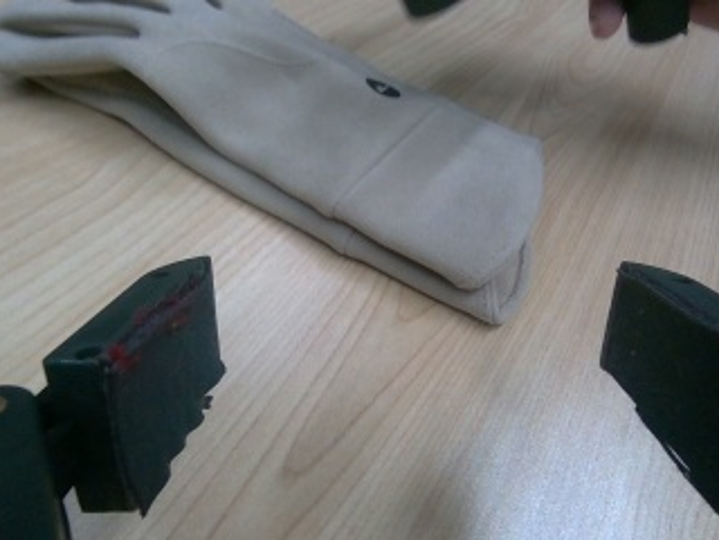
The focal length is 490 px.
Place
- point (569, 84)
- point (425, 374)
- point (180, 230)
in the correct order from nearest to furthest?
point (425, 374) → point (180, 230) → point (569, 84)

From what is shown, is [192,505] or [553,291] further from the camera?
[553,291]

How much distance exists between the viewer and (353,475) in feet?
0.402

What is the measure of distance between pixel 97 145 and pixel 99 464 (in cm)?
16.7

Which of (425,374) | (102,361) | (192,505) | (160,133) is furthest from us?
(160,133)

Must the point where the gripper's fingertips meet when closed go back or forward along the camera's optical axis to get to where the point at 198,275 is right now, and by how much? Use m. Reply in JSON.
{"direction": "back", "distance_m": 0.025}

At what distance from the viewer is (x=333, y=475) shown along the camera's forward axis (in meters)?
0.122

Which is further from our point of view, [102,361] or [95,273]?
[95,273]

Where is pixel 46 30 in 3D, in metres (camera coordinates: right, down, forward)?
(-0.129, -0.098, 0.199)

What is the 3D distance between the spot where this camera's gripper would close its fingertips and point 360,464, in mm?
47

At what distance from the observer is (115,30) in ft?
0.629

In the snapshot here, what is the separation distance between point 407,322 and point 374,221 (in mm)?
35

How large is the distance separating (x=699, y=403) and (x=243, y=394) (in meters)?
0.104

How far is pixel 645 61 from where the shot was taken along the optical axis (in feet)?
1.005

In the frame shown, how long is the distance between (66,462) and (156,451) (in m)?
0.012

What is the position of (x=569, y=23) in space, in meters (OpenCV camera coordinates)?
(0.145, -0.170, 0.333)

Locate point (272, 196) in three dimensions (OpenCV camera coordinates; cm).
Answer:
(-3.2, -2.7, 17.9)

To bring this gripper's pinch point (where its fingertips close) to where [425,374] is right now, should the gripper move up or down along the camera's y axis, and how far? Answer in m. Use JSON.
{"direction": "down", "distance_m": 0.024}

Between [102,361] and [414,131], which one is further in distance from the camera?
[414,131]

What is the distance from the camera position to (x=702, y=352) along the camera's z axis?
0.072 m

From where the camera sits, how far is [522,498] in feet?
0.404

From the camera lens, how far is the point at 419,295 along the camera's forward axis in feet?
0.538

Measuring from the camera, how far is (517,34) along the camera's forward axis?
1.022 feet

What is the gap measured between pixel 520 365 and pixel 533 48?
0.234 m

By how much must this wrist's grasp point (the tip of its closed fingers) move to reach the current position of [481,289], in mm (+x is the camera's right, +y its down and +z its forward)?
(29, 0, 48)

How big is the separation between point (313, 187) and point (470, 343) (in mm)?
75

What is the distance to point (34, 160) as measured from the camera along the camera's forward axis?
0.609ft
